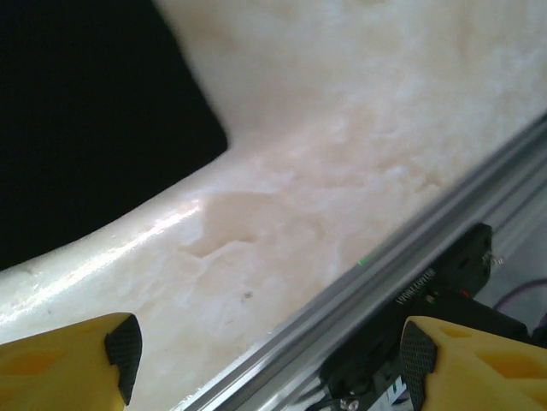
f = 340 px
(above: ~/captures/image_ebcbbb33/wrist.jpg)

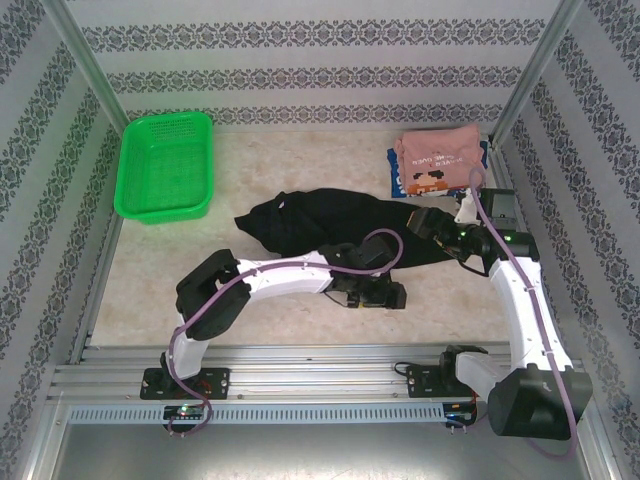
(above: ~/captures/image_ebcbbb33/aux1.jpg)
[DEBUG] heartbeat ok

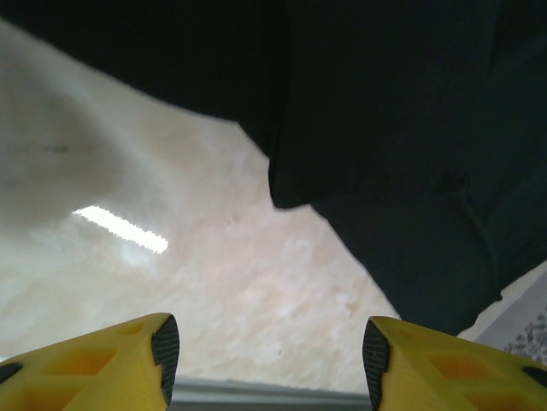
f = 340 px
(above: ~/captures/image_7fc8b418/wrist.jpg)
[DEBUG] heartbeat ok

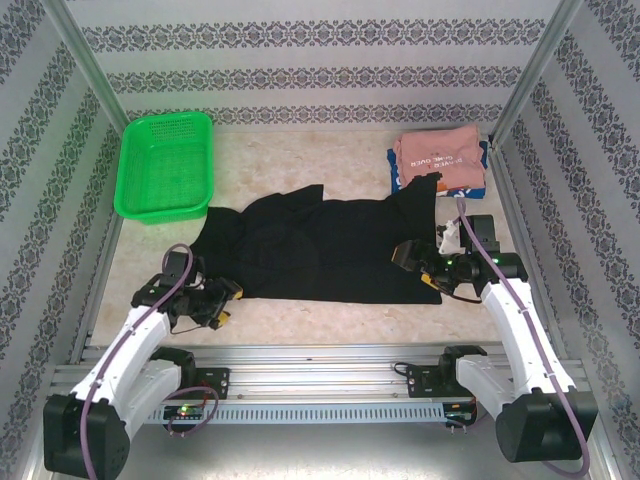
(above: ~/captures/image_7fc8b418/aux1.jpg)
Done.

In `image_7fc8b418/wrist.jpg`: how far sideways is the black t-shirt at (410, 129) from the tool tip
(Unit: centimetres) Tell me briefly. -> It's 6 centimetres right.
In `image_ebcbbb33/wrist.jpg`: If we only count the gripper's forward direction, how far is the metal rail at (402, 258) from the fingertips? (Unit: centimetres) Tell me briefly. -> Roughly 15 centimetres ahead of the tips.
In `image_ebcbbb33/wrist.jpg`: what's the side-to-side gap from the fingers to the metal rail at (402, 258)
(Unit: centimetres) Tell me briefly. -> Roughly 10 centimetres right.
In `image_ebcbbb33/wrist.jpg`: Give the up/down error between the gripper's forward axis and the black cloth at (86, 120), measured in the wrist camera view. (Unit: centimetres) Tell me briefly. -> Offset is 5 centimetres up.
